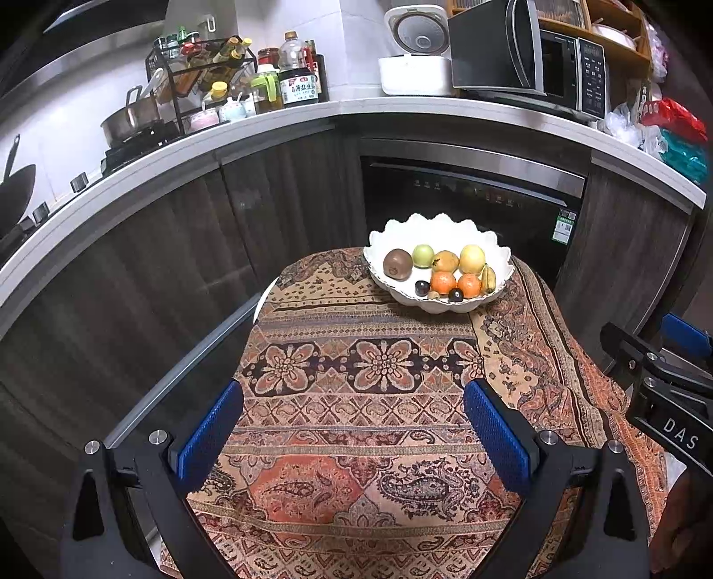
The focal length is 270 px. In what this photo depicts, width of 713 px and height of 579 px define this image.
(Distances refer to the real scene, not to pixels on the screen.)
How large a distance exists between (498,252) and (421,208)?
11.25 inches

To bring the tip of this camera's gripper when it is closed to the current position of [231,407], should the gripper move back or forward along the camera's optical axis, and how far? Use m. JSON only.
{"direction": "back", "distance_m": 0.035}

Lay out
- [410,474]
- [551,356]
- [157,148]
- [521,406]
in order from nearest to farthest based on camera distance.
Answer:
[410,474] < [521,406] < [551,356] < [157,148]

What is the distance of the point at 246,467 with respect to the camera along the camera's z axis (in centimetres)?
28.8

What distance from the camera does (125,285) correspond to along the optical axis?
1.147 feet

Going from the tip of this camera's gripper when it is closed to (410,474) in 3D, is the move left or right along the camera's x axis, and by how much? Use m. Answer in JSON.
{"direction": "right", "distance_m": 0.067}

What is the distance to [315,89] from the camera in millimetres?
591

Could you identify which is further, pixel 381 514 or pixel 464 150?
pixel 464 150

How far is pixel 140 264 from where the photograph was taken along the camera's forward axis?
365 millimetres

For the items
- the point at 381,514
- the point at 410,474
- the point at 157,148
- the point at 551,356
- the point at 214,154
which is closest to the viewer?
the point at 381,514

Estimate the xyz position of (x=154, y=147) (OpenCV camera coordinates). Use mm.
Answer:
(-480, -377, 454)

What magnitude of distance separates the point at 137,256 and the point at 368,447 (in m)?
0.47

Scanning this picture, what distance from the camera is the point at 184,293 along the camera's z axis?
463 mm

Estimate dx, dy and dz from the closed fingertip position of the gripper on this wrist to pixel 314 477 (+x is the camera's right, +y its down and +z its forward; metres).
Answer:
(-0.045, 0.174, 0.148)

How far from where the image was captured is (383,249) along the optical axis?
1.801 ft

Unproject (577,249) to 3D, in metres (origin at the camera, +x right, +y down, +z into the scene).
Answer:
(0.546, -0.129, 0.492)

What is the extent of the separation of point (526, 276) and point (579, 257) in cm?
19.5

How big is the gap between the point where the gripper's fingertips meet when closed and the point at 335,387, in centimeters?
25.6

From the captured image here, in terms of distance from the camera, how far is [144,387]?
425 mm

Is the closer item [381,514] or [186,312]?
[381,514]

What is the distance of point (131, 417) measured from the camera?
0.40 meters

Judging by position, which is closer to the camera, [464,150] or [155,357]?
[155,357]

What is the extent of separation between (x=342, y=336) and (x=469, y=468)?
0.914ft

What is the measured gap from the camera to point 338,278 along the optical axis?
1.854 feet

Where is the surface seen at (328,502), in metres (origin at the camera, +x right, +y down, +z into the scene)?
(-0.028, 0.229, 0.253)

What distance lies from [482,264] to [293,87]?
656 millimetres

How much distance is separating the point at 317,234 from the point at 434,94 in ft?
1.94
